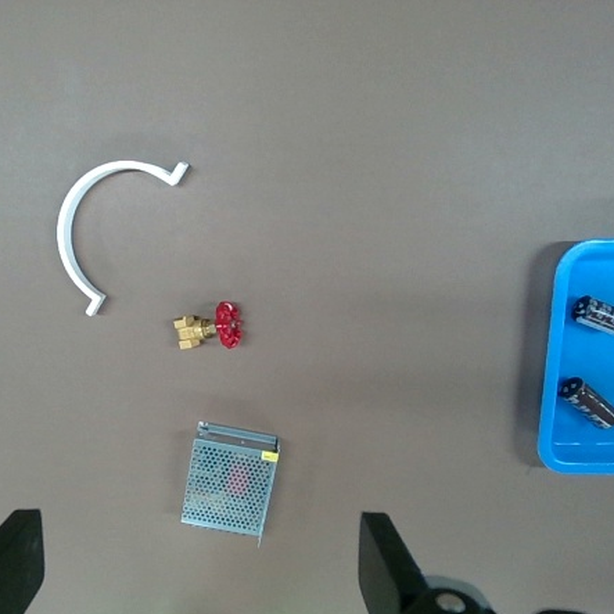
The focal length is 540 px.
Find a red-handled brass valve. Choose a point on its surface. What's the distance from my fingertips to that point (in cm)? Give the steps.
Where the fingertips would meet: pixel (200, 541), depth ≈ 16.4 cm
Red-handled brass valve: pixel (194, 329), depth ≈ 60.4 cm
Ahead = object depth - fingertip depth = 60.4 - 16.4 = 44.0 cm
Right of the fingertips ≈ -3.4 cm
Down from the fingertips ≈ -7.3 cm
Straight-line distance = sqrt(ahead^2 + right^2 + down^2) = sqrt(44.0^2 + (-3.4)^2 + (-7.3)^2) = 44.7 cm
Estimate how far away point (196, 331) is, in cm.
60.4
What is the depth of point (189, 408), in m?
0.650
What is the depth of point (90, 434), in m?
0.664
